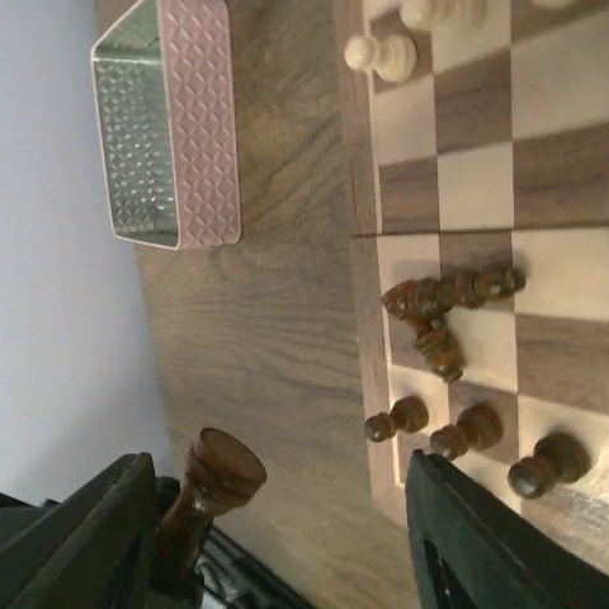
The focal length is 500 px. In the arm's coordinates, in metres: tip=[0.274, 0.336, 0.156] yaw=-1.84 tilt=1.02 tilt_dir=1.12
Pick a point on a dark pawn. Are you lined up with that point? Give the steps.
Dark pawn: at (561, 459)
Where the gripper would land, going straight down: (595, 361)
Error right in the image ≈ 0.000 m
Error up in the image ≈ -0.032 m
Image right, in the arm's axes = (cos(yaw), sin(yaw)) = (cos(-1.84), sin(-1.84)) = (-0.266, -0.964)
Image up, in the arm's axes = (-sin(yaw), cos(yaw)) = (0.964, -0.266)
Move = error right × image right + error up × image up = 0.000 × (-0.266, -0.964) + (-0.032) × (0.964, -0.266) = (-0.031, 0.009) m
Goal = tip + move = (0.274, 0.336) + (-0.031, 0.009) = (0.243, 0.345) m
Length of the move = √((-0.031)² + 0.009²) = 0.032 m
Lined up (within 0.02 m)? 0.032 ≥ 0.02, so no
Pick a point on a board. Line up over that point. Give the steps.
Board: at (524, 149)
Where the gripper would land, going straight down: (595, 361)
Error right in the image ≈ -0.031 m
Error up in the image ≈ 0.063 m
Image right, in the arm's axes = (cos(yaw), sin(yaw)) = (cos(-1.84), sin(-1.84)) = (-0.266, -0.964)
Image up, in the arm's axes = (-sin(yaw), cos(yaw)) = (0.964, -0.266)
Move = error right × image right + error up × image up = -0.031 × (-0.266, -0.964) + 0.063 × (0.964, -0.266) = (0.069, 0.013) m
Goal = tip + move = (0.274, 0.336) + (0.069, 0.013) = (0.343, 0.349) m
Length of the move = √(0.069² + 0.013²) = 0.070 m
Already lined up (within 0.02 m)? 0.070 ≥ 0.02, so no
